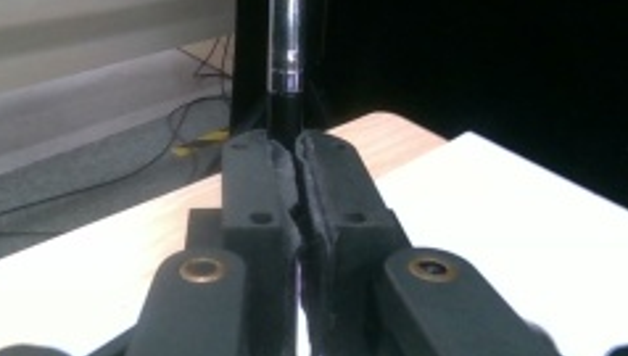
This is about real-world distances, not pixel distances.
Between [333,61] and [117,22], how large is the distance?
60.1cm

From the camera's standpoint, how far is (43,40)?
1347 mm

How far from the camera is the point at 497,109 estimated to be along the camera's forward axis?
1.143m

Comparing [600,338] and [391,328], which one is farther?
[600,338]

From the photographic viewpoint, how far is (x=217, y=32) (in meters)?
1.821

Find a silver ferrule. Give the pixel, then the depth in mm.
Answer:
(283, 27), 106 mm

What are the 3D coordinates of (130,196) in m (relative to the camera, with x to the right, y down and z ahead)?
(-0.505, 0.052, 1.527)

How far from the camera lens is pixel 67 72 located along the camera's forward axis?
144.6 centimetres

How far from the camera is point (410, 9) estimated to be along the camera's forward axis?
1.225 metres

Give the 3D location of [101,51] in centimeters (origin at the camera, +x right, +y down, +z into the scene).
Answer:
(-58.5, -34.8, 149.7)

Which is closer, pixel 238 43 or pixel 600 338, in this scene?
pixel 600 338

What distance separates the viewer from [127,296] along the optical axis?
1.225 feet

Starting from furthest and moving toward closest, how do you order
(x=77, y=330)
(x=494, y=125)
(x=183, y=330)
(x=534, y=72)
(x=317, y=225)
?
1. (x=494, y=125)
2. (x=534, y=72)
3. (x=77, y=330)
4. (x=317, y=225)
5. (x=183, y=330)

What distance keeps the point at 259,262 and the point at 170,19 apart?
1.677 m

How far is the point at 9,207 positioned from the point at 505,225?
4.269 ft

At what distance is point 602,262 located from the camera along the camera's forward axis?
1.511 feet

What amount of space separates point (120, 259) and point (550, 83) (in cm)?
87.6

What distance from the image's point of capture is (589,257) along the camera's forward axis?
46.4cm
